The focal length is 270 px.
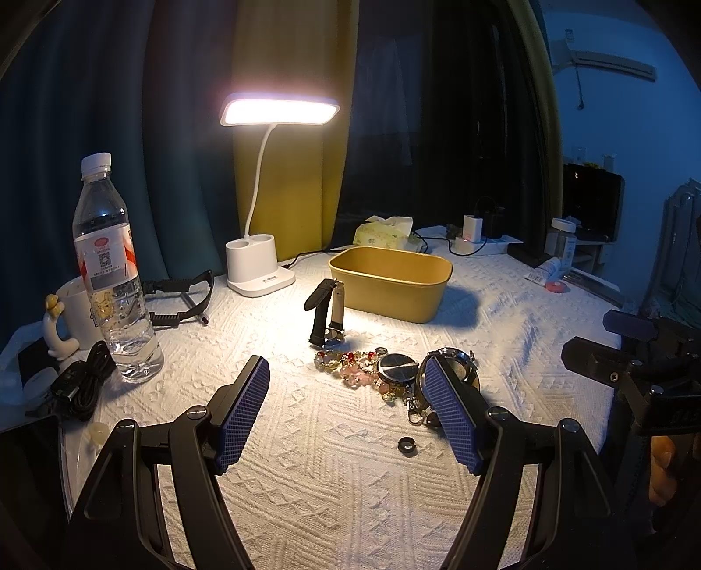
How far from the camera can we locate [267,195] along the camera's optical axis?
0.47m

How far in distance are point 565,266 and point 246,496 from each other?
2.257 feet

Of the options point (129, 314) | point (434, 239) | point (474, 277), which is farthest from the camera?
point (434, 239)

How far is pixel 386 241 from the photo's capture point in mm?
514

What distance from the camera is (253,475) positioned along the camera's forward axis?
144 mm

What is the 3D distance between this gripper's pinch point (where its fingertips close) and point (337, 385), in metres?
0.12

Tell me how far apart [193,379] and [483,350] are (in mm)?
311

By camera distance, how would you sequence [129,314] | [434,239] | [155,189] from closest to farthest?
[129,314]
[155,189]
[434,239]

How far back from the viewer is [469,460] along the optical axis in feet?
0.21

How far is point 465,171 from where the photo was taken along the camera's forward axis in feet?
3.38

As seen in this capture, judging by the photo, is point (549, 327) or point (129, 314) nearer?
point (129, 314)

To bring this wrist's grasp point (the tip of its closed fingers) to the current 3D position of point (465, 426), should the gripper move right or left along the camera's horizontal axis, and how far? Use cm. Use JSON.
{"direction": "right", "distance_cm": 3.7}

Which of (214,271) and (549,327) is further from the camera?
(214,271)

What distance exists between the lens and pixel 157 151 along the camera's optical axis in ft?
1.05

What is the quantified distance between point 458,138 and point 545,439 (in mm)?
1269

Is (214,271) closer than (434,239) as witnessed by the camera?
Yes

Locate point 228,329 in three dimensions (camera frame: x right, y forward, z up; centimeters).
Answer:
(-15.0, 31.3, -5.3)

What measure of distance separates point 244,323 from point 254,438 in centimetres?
18.1

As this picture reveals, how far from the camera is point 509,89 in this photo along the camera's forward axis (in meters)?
0.78

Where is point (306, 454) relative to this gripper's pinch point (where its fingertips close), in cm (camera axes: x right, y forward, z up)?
(-2.9, 3.5, -8.6)

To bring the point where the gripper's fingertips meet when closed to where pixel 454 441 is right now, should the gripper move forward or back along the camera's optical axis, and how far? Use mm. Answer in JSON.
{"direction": "back", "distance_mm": 54}

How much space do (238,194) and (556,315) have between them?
0.58 metres

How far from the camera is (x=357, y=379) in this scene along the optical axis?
237mm

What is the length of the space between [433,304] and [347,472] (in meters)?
0.22

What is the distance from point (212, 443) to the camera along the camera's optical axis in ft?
0.21

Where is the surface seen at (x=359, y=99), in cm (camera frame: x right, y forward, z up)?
(4.3, 80.4, 67.3)

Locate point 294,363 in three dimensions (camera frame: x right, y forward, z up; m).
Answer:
(-0.054, 0.262, -0.078)
